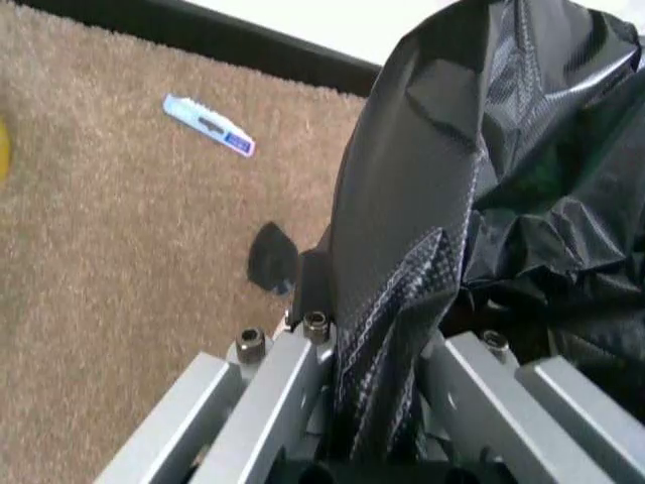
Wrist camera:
measured depth of point column 125, row 373	0.301 m
point-to-point distance point column 57, row 363–point column 266, row 242	0.211 m
3D distance between point column 204, row 426 and point column 177, row 121	0.358 m
